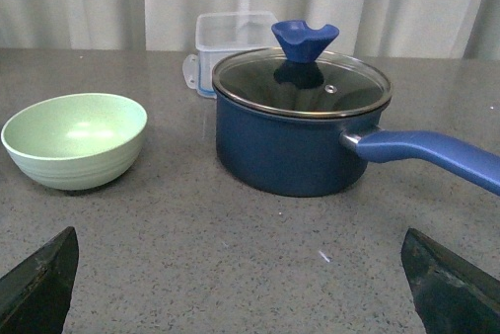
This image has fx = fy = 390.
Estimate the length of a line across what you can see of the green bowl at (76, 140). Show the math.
Actual span ~ 12.6 cm
Edges: (2, 141), (143, 141)
Span in the image = 143 - 2 = 141 px
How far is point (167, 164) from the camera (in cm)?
41.7
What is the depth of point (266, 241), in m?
0.319
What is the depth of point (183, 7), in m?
0.714
